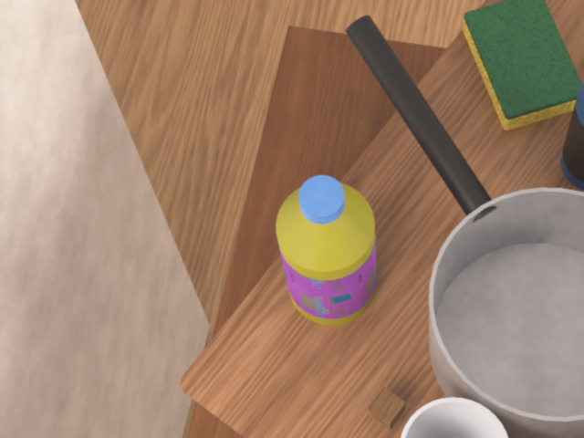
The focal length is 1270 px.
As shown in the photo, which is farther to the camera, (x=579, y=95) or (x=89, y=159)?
(x=89, y=159)

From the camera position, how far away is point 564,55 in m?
1.023

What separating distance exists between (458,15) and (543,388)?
1.331 metres

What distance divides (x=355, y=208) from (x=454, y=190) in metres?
0.087

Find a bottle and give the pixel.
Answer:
(328, 250)

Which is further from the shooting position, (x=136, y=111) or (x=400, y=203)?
(x=136, y=111)

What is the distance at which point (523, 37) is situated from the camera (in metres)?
1.032

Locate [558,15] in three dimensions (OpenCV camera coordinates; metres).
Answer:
(0.225, -0.171, 1.067)

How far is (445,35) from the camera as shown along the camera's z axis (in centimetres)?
216.4

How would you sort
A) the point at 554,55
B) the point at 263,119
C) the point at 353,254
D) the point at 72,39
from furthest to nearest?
the point at 263,119
the point at 72,39
the point at 554,55
the point at 353,254

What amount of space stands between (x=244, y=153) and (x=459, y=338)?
1179 mm

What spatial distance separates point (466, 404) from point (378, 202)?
8.38 inches

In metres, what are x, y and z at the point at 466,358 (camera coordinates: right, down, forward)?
(0.131, 0.104, 0.951)

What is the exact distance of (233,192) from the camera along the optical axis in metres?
2.076

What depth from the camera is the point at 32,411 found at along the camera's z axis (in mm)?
1215

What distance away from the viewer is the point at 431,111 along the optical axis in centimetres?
92.0

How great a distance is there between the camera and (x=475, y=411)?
33.91 inches

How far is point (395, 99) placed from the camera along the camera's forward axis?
92.4 centimetres
